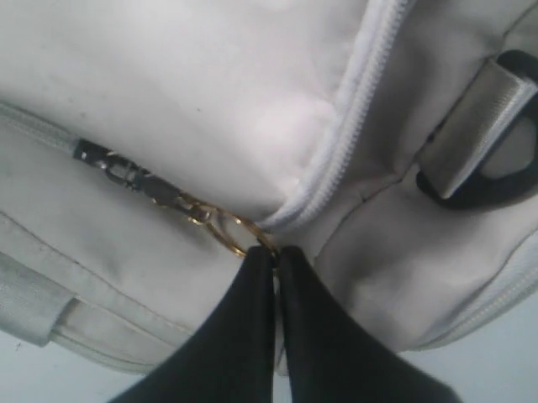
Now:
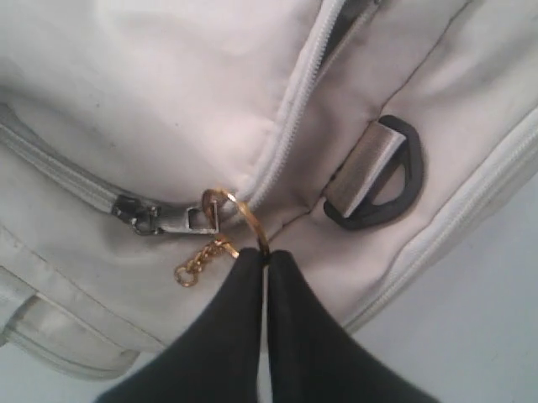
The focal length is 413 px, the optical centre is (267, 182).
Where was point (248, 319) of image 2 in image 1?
on the gripper
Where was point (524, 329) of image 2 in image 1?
out of view
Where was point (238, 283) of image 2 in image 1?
on the gripper
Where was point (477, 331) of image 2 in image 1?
out of view
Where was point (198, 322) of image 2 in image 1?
on the gripper
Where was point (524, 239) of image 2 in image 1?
out of view
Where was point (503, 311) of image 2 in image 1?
out of view
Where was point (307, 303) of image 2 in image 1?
on the gripper
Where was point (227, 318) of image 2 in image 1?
on the gripper
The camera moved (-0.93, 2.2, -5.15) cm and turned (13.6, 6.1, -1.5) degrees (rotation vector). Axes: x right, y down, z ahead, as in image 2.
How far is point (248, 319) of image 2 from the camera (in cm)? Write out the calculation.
Match in image 1: it moves with the camera, so can't triangulate
Depth: about 8.4 cm
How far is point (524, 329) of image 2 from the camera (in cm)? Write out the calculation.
Match in image 1: out of view, so can't triangulate
Depth: about 35.8 cm
